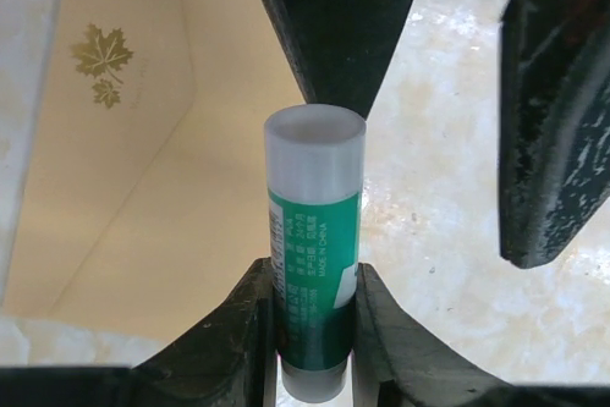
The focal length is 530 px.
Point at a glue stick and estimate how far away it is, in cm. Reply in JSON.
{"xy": [314, 132], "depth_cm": 9.7}
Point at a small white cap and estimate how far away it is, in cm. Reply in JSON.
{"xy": [314, 386], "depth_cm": 12.8}
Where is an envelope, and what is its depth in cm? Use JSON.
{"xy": [142, 238], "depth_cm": 23.1}
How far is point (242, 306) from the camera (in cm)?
10.6
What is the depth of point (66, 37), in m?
0.213
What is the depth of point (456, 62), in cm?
24.3
